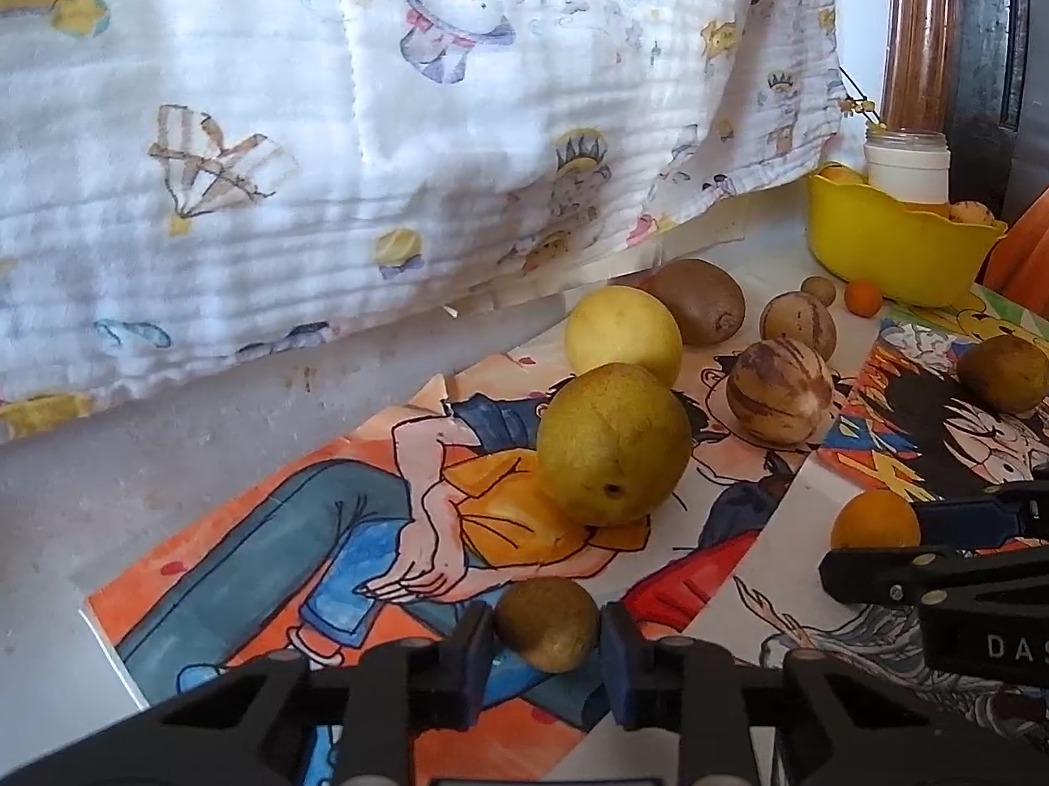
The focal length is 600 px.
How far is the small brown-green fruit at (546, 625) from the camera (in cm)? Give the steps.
Actual span ~ 2.5 cm
Edges: (546, 577), (546, 674)
Apparent span = 674 - 577 = 97 px
Depth = focal length * actual span / apparent span = 600 * 2.5 / 97 = 15.5 cm
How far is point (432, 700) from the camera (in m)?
0.099
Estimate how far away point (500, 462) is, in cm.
24.1
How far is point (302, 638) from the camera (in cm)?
16.0
